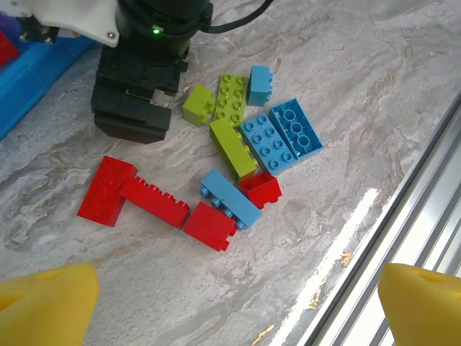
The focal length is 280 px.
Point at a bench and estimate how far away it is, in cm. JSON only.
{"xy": [346, 65], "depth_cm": 35.2}
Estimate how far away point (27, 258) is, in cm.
26.9
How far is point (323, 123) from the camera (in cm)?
32.8
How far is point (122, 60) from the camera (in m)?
0.22
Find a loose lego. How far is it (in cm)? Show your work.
Location: (238, 161)
Opposite edges: (216, 120), (249, 176)
Size in the image = √((249 - 216)² + (176 - 120)²) = 65 px
Actual size ≈ 6.7 cm
Depth = focal length × actual size / size in the image = 280 × 6.7 / 65 = 28.9 cm
